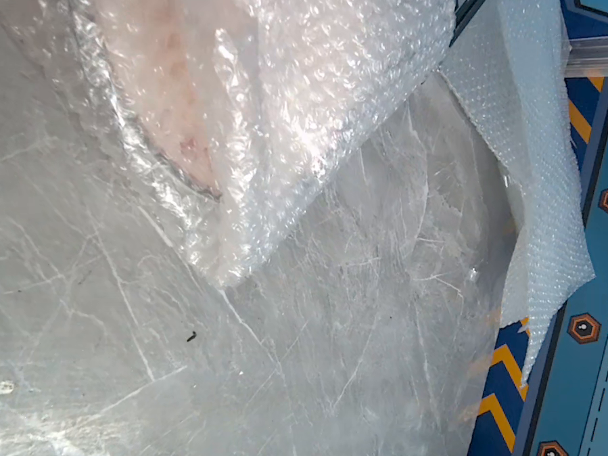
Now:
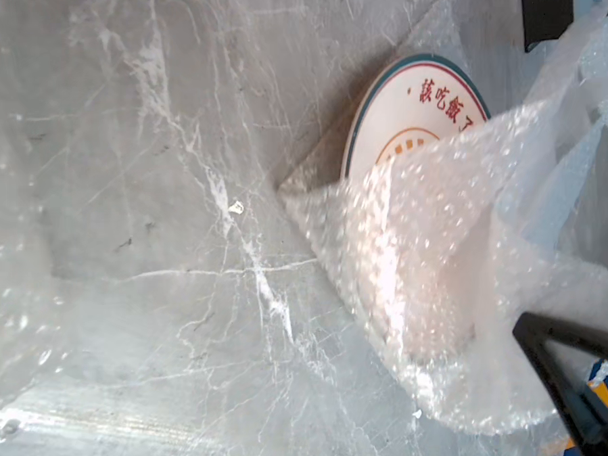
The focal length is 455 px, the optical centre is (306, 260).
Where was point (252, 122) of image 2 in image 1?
[2, 291]
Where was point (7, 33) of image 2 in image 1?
out of view
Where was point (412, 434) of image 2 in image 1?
out of view
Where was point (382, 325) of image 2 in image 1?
moved
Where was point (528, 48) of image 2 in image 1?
hidden
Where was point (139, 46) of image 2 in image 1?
out of view
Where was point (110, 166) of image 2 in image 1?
out of view
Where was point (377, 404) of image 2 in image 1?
out of view
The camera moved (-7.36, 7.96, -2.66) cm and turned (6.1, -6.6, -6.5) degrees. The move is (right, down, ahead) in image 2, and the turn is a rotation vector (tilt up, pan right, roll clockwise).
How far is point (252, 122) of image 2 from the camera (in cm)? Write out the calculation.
Match in image 1: (2, 291)
Lens distortion: small, but non-square pixels can throw off triangulation
Depth by eye ≈ 21.6 cm
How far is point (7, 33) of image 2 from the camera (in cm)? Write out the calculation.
Match in image 1: out of view, so can't triangulate
Depth by eye ≈ 14.8 cm
